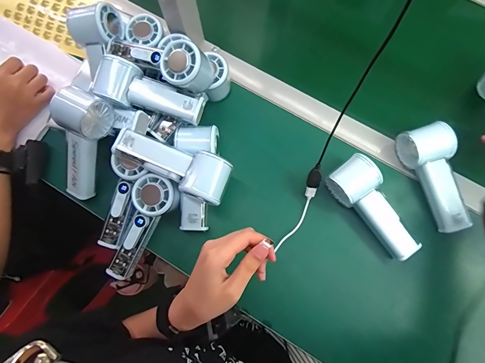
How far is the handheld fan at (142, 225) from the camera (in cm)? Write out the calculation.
Edge pixels: (169, 179), (107, 273)
True size ≈ 15.9 cm
Size in the image = √((169 − 107)² + (273 − 179)²) = 113 px
Focal length ≈ 310 px
Distance = focal length × true size ÷ size in the image = 310 × 15.9 ÷ 113 = 43.6 cm
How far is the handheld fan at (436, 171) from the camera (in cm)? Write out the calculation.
Edge pixels: (420, 127), (455, 232)
True size ≈ 15.5 cm
Size in the image = √((455 − 420)² + (232 − 127)²) = 111 px
Distance = focal length × true size ÷ size in the image = 310 × 15.5 ÷ 111 = 43.3 cm
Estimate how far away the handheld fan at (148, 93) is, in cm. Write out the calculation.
Edge pixels: (96, 71), (200, 119)
True size ≈ 15.9 cm
Size in the image = √((200 − 96)² + (119 − 71)²) = 115 px
Distance = focal length × true size ÷ size in the image = 310 × 15.9 ÷ 115 = 42.9 cm
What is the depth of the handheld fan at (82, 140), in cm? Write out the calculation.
Edge pixels: (67, 85), (91, 197)
True size ≈ 15.7 cm
Size in the image = √((91 − 67)² + (197 − 85)²) = 115 px
Distance = focal length × true size ÷ size in the image = 310 × 15.7 ÷ 115 = 42.3 cm
